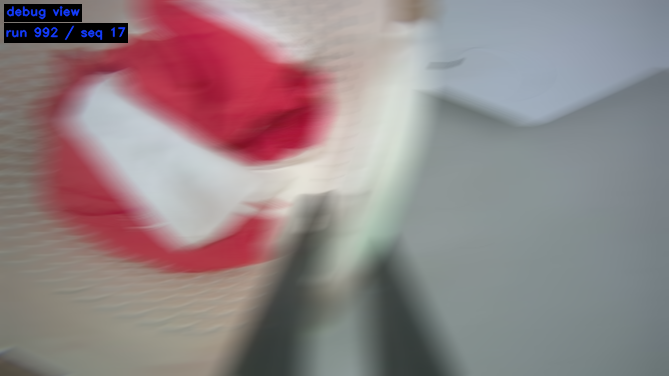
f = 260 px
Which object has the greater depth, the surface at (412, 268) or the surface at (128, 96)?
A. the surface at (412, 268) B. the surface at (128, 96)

A

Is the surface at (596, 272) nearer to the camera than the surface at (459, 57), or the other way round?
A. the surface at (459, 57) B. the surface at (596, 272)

A

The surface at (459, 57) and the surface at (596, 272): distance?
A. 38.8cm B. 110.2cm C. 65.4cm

A

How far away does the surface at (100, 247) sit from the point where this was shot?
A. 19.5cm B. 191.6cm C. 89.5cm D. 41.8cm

A

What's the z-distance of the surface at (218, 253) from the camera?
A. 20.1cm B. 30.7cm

A

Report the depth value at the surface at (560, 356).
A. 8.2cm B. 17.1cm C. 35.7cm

C

